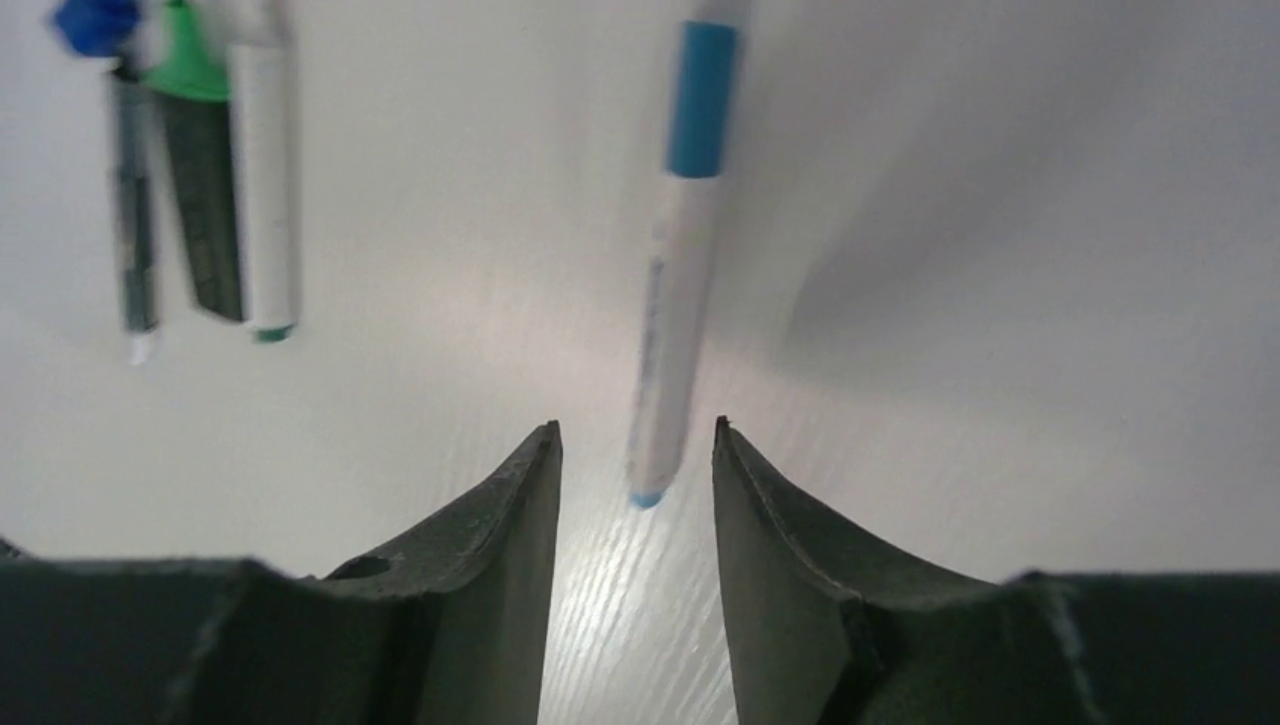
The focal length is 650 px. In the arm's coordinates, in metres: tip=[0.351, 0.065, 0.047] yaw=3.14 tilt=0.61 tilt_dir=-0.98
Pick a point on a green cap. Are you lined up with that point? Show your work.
Green cap: at (189, 79)
Where the gripper would land, going straight down: (676, 389)
Error right in the picture: about -0.141 m
Error up in the picture: about 0.077 m
Picture right, in the arm's axes = (cos(yaw), sin(yaw)) = (cos(3.14), sin(3.14)) = (-1.000, 0.002)
Picture up, in the arm's axes = (-sin(yaw), cos(yaw)) = (-0.002, -1.000)
Move = error right * picture right + error up * picture up = -0.141 * (-1.000, 0.002) + 0.077 * (-0.002, -1.000) = (0.141, -0.077) m
Target = tip + move = (0.351, 0.065) + (0.141, -0.077) = (0.492, -0.012) m
Distance to move = sqrt(0.141^2 + (-0.077)^2) = 0.161 m
Lined up (within 0.02 m)? 0.161 >= 0.02, so no
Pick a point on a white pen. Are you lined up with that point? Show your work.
White pen: at (708, 37)
Where the gripper would land, going straight down: (676, 389)
Error right in the picture: about 0.007 m
Error up in the picture: about 0.083 m
Picture right, in the arm's axes = (cos(yaw), sin(yaw)) = (cos(3.14), sin(3.14)) = (-1.000, 0.002)
Picture up, in the arm's axes = (-sin(yaw), cos(yaw)) = (-0.002, -1.000)
Move = error right * picture right + error up * picture up = 0.007 * (-1.000, 0.002) + 0.083 * (-0.002, -1.000) = (-0.007, -0.083) m
Target = tip + move = (0.351, 0.065) + (-0.007, -0.083) = (0.344, -0.018) m
Distance to move = sqrt((-0.007)^2 + (-0.083)^2) = 0.083 m
Lined up (within 0.02 m)? 0.083 >= 0.02, so no
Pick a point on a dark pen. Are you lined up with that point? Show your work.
Dark pen: at (135, 252)
Where the gripper would land, going straight down: (676, 389)
Error right in the picture: about -0.202 m
Error up in the picture: about 0.021 m
Picture right, in the arm's axes = (cos(yaw), sin(yaw)) = (cos(3.14), sin(3.14)) = (-1.000, 0.002)
Picture up, in the arm's axes = (-sin(yaw), cos(yaw)) = (-0.002, -1.000)
Move = error right * picture right + error up * picture up = -0.202 * (-1.000, 0.002) + 0.021 * (-0.002, -1.000) = (0.202, -0.021) m
Target = tip + move = (0.351, 0.065) + (0.202, -0.021) = (0.553, 0.044) m
Distance to move = sqrt(0.202^2 + (-0.021)^2) = 0.203 m
Lined up (within 0.02 m)? 0.203 >= 0.02, so no
